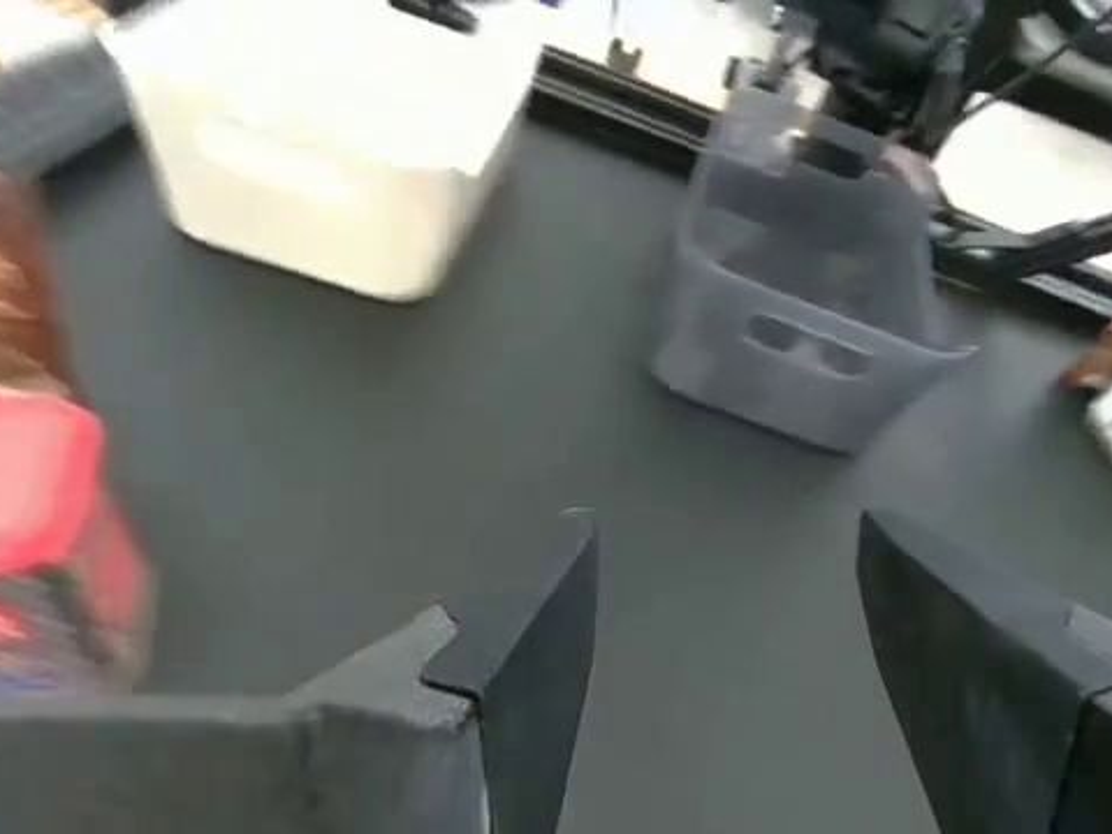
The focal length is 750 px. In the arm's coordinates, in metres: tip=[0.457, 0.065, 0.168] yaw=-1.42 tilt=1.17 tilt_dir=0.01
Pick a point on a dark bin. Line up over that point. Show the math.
Dark bin: pixel (802, 325)
Spot straight below the gripper: below the picture
Error right in the picture ≈ 0.081 m
Error up in the picture ≈ 0.196 m
Picture right, in the arm's axes = (cos(yaw), sin(yaw)) = (cos(-1.42), sin(-1.42)) = (0.150, -0.989)
Picture up, in the arm's axes = (-sin(yaw), cos(yaw)) = (0.989, 0.150)
Move = error right · picture right + error up · picture up = 0.081 · (0.150, -0.989) + 0.196 · (0.989, 0.150) = (0.206, -0.051) m
Target = tip + move = (0.457, 0.065) + (0.206, -0.051) = (0.663, 0.014) m
Distance to move = √(0.206² + (-0.051)²) = 0.212 m
Lined up before moving (within 0.02 m)? 0.212 ≥ 0.02, so no
